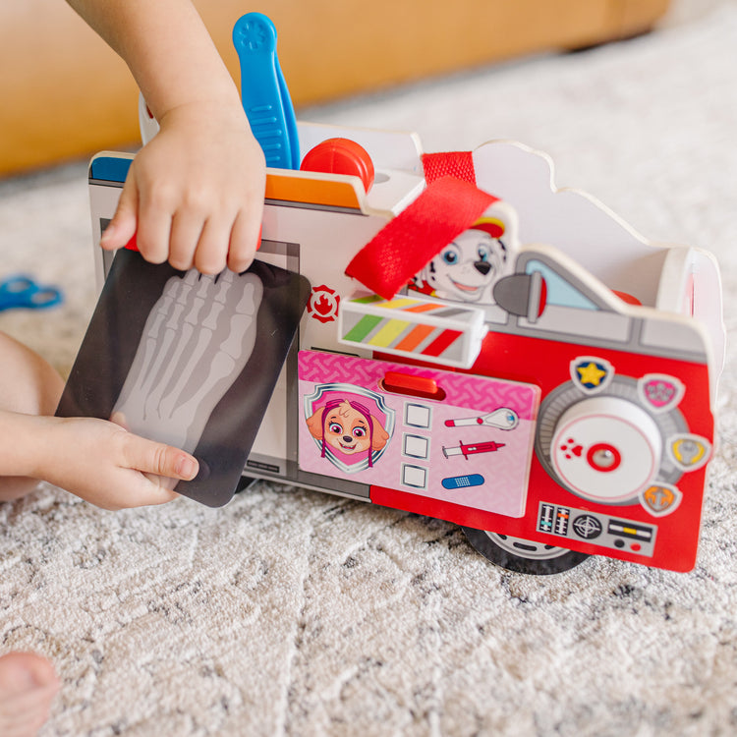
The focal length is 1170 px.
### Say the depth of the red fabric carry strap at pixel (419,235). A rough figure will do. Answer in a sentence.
Measured from the camera, the red fabric carry strap at pixel (419,235) is 52 cm away.

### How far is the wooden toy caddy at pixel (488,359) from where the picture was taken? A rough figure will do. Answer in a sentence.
Seen from the camera, the wooden toy caddy at pixel (488,359) lies at a depth of 53 cm.

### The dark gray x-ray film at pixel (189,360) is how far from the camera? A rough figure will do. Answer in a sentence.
From where the picture was taken, the dark gray x-ray film at pixel (189,360) is about 58 cm away.

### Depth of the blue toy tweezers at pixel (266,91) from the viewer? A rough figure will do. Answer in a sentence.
Measured from the camera, the blue toy tweezers at pixel (266,91) is 57 cm away.

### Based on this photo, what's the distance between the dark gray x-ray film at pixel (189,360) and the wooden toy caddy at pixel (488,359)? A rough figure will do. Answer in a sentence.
The straight-line distance between the dark gray x-ray film at pixel (189,360) and the wooden toy caddy at pixel (488,359) is 15 cm.

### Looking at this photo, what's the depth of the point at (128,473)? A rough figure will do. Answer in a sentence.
From where the picture was taken, the point at (128,473) is about 56 cm away.

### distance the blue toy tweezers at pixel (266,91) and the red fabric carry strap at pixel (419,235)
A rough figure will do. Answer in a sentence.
The blue toy tweezers at pixel (266,91) and the red fabric carry strap at pixel (419,235) are 11 cm apart.

